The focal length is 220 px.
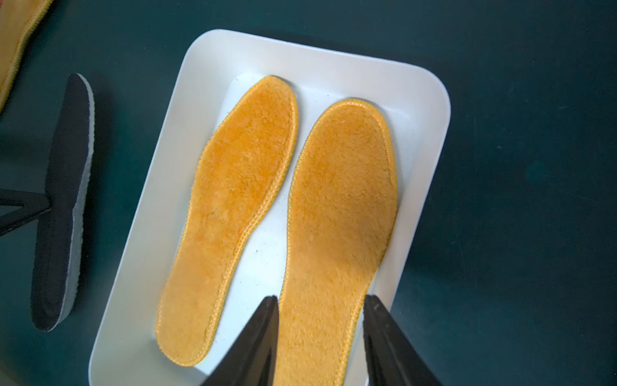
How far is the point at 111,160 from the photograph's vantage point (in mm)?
229

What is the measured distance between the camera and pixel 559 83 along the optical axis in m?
0.15

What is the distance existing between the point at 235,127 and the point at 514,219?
0.730 ft

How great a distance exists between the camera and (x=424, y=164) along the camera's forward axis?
14.0 centimetres

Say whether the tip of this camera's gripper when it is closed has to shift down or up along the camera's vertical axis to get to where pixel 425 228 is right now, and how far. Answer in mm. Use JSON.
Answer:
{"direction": "up", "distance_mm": 24}

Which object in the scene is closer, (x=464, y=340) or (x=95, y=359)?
(x=464, y=340)

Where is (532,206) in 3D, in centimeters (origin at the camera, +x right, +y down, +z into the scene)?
(14.8, 1.1, 14.5)

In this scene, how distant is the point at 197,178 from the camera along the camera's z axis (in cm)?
19.7

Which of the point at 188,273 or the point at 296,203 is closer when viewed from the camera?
the point at 296,203

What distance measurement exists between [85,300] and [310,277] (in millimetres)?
244

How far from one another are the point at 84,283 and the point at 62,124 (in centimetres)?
16.8

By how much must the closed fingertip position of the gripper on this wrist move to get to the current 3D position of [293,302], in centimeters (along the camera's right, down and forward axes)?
(-1.5, 3.0, 7.0)

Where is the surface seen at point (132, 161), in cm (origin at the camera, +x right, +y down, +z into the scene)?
(-18.5, -2.7, 22.3)

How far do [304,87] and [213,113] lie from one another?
8.8 cm

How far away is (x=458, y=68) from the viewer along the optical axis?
163mm

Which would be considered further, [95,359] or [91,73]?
[91,73]

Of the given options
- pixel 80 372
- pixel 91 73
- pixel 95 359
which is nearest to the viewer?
pixel 95 359

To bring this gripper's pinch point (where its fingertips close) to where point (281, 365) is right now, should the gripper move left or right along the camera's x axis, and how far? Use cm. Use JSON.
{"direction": "left", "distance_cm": 2.4}

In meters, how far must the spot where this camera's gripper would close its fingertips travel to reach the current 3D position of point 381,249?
0.08

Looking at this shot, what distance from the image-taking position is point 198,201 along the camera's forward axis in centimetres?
19.5

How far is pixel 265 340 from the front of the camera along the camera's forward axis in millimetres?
83

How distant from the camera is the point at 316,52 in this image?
0.15 m

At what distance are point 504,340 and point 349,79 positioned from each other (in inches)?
7.74

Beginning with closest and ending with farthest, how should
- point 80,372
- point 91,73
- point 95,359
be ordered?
point 95,359 < point 80,372 < point 91,73

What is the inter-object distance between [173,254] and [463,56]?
11.41 inches

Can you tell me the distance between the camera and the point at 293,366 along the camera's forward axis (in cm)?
16.1

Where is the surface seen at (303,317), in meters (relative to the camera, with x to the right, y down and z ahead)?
(-0.006, 0.089, 0.162)
